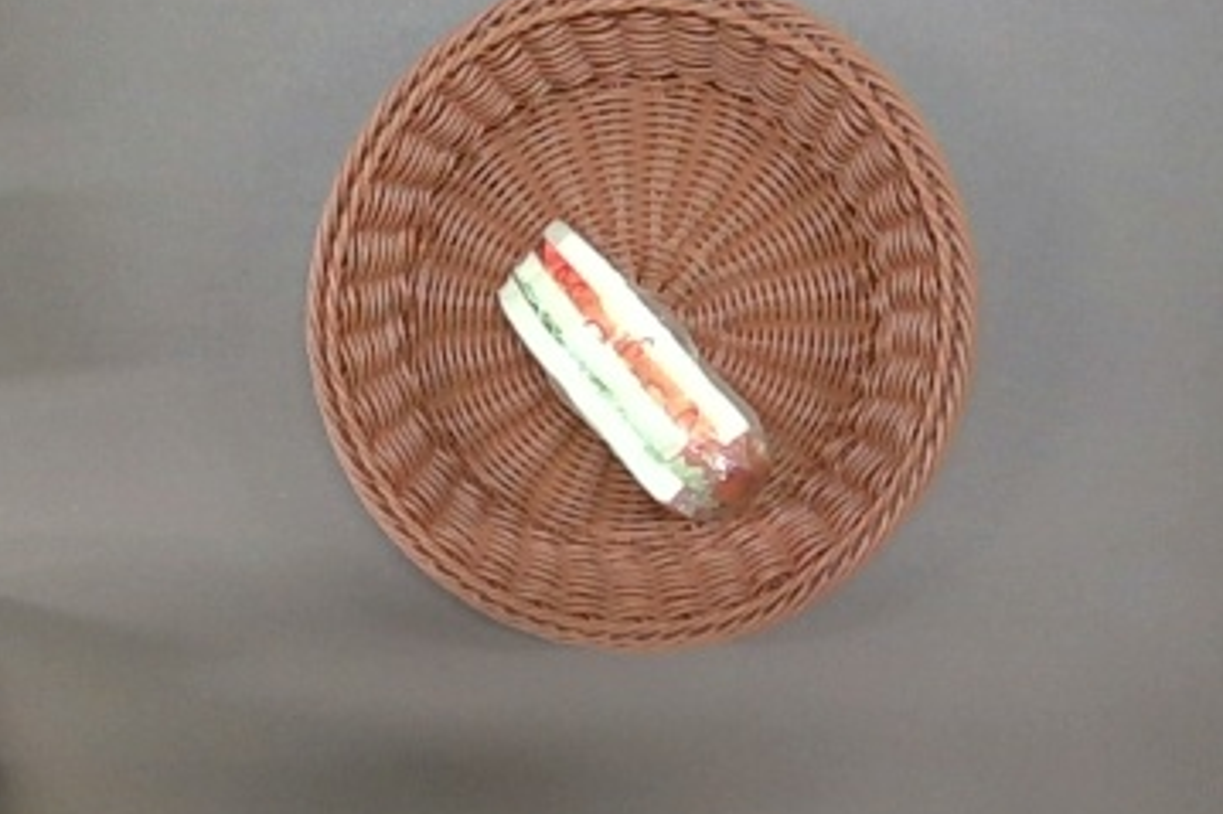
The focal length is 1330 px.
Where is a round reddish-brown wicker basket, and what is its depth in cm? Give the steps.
Pixel: (683, 117)
Opposite edges: (311, 308), (972, 308)
Size in the image = 972 − 311 = 661 px
Physical size ≈ 29.0 cm
Depth = focal length × physical size ÷ size in the image = 1330 × 29.0 ÷ 661 = 58.4 cm
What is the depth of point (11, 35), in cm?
60.3
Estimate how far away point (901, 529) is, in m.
0.66
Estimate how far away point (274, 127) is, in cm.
61.3
